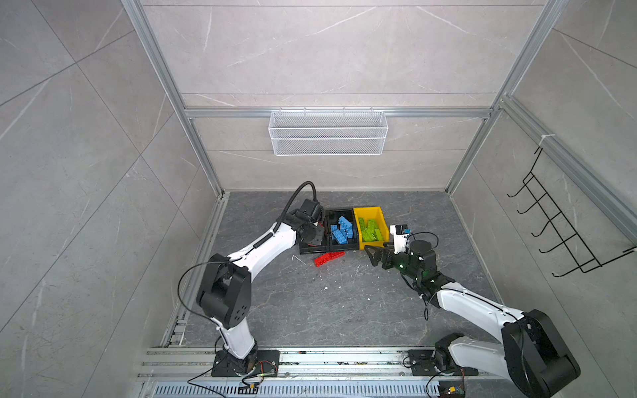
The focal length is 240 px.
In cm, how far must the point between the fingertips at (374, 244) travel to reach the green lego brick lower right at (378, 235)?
17.3
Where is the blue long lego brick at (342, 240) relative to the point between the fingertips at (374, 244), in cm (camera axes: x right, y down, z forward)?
-10.1, 0.3, 14.2
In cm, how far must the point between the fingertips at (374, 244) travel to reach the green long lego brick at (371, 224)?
20.7
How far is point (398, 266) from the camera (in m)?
0.74
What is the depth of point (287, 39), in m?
0.76
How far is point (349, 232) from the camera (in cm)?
103.3
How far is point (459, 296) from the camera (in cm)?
56.6
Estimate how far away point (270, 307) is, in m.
0.86
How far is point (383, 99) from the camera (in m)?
0.92
